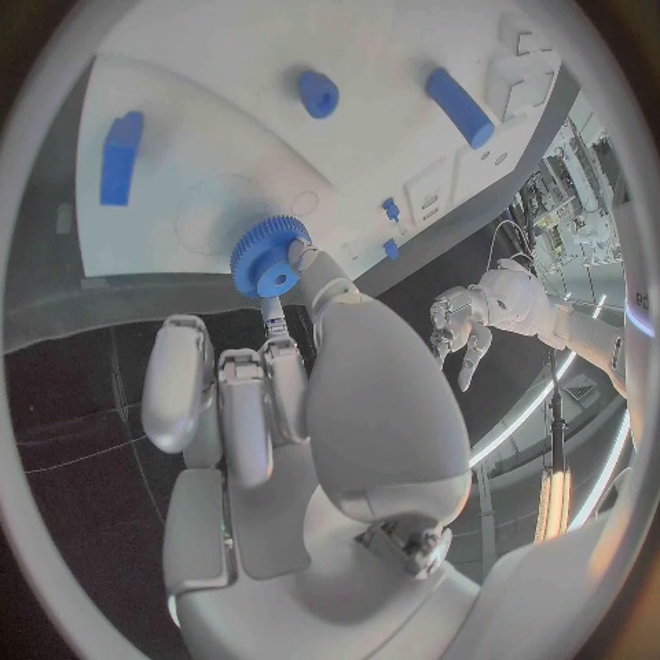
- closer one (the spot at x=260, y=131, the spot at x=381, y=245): the spot at x=260, y=131
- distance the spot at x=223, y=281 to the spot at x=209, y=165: 12.4 centimeters
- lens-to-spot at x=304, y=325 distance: 83.8 centimeters
